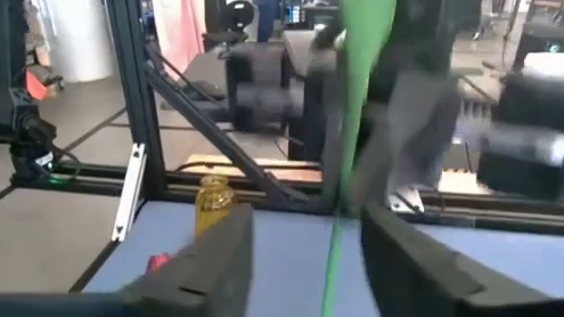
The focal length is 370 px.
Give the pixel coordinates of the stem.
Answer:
[352,122]

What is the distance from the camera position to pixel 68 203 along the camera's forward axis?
62.4 cm

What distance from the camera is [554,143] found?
0.550 feet

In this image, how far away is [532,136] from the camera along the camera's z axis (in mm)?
172

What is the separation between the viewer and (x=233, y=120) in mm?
236

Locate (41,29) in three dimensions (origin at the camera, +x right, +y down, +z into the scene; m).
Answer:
(-2.455, -1.320, 3.654)

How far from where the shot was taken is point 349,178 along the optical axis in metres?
0.142

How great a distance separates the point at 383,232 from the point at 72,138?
3.196 meters

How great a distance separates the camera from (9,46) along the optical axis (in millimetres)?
564

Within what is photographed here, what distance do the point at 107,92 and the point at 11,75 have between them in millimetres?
3577

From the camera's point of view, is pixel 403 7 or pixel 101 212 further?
pixel 101 212

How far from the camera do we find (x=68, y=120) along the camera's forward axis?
10.319 ft

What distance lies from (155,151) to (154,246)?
0.515 feet

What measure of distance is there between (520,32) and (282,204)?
15.488 ft

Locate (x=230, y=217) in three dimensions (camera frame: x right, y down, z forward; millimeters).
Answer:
(-13, 15, 94)

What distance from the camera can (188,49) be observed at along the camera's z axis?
397.4 centimetres

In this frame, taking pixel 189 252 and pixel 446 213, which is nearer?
pixel 189 252

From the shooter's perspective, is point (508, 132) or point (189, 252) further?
point (508, 132)
